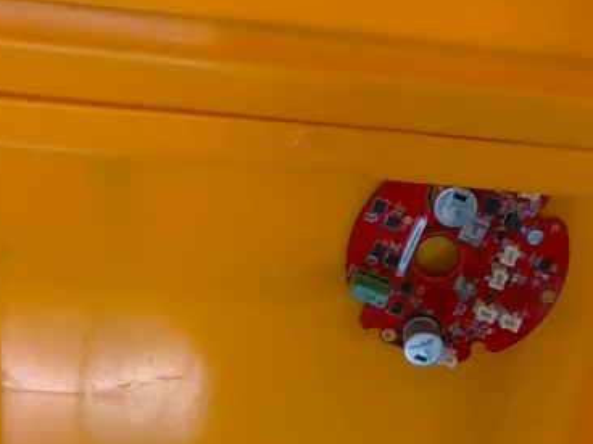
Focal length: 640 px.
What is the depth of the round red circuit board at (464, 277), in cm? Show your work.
Physical size: about 9.0 cm
Opposite edges: (347, 266), (560, 286)
Size in pixels = sqrt((560 - 347)^2 + (286 - 266)^2) = 214 px
Depth = focal length * physical size / size in pixels = 640 * 9.0 / 214 = 26.9 cm
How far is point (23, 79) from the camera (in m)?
0.178
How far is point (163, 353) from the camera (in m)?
0.287
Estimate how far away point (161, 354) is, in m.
0.287
